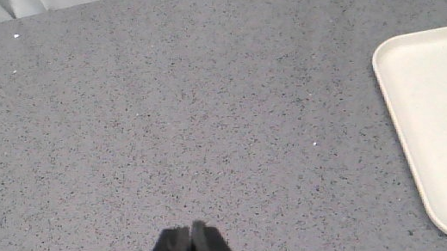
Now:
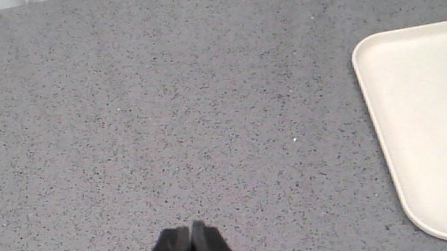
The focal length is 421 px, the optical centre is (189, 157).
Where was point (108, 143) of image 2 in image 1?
[127, 149]
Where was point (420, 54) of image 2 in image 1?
[443, 56]
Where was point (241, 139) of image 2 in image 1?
[260, 144]
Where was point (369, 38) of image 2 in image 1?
[390, 40]
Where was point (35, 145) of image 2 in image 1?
[56, 150]
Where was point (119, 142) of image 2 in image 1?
[138, 147]
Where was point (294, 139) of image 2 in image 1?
[314, 143]
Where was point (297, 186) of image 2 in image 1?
[318, 190]
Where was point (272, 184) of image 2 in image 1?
[292, 188]
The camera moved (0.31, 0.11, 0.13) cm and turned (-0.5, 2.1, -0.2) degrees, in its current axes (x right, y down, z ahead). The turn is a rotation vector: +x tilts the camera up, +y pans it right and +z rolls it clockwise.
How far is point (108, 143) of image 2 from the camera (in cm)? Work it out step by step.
In image 1: (127, 149)
Lens distortion: small
With the camera's turn undone = (127, 149) rotated by (0.5, -2.1, 0.2) degrees = (111, 145)
Disparity in x = 111 - 108 = 3 px, too small to triangulate
Depth ≈ 43.5 cm
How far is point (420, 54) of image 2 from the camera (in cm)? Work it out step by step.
In image 1: (443, 56)
Lens distortion: small
With the camera's turn undone = (443, 56) rotated by (0.5, -2.1, 0.2) degrees = (423, 55)
Disparity in x = 423 - 420 = 3 px, too small to triangulate
Depth ≈ 41.3 cm
